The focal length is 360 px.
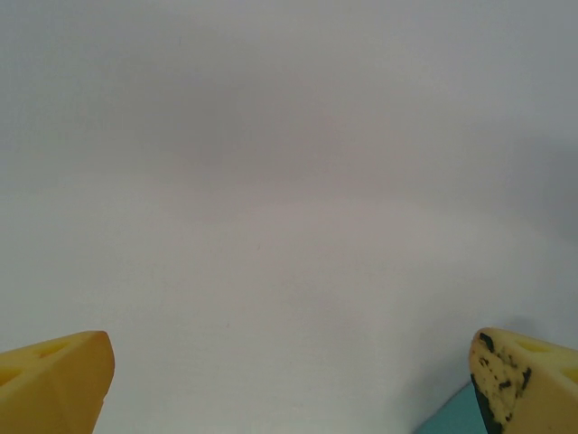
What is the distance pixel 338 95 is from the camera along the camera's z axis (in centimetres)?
25.7

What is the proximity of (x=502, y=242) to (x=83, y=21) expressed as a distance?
33.5 cm

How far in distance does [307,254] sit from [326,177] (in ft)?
0.180

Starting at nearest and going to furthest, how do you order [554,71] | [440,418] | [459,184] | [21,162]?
[21,162] → [440,418] → [459,184] → [554,71]

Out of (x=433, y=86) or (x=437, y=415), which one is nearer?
(x=437, y=415)

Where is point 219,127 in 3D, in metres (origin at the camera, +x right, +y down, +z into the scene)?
(-0.044, -0.059, 0.233)

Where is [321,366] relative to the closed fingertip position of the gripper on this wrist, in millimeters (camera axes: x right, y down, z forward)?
(21, 63, 137)

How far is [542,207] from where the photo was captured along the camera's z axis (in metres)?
0.289

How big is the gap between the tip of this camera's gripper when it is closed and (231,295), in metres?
0.135

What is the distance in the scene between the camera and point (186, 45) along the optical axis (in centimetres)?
23.5

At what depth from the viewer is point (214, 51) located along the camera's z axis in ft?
0.784

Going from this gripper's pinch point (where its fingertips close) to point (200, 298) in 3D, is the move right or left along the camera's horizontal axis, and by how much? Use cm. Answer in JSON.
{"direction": "left", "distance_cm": 5.4}

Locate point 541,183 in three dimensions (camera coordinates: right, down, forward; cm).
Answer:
(21.3, -2.8, 29.2)

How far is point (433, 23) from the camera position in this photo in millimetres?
286

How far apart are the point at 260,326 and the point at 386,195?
12.7 cm

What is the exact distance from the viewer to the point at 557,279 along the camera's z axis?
0.283m

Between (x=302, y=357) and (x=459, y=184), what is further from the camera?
(x=459, y=184)

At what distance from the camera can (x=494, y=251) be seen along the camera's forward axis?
0.272 meters

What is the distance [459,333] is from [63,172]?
285mm

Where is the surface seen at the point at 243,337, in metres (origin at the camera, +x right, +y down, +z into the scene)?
(-0.027, 0.075, 0.221)

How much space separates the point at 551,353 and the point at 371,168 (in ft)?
0.631

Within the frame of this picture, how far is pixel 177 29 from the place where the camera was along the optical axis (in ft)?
0.770

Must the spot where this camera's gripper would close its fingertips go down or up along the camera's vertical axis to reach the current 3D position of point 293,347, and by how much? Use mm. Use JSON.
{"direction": "down", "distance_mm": 49}

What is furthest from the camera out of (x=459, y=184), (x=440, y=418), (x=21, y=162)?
(x=459, y=184)

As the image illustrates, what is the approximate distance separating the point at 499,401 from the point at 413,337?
174 millimetres

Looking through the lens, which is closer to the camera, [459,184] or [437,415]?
[437,415]

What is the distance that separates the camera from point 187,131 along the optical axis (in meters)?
0.228
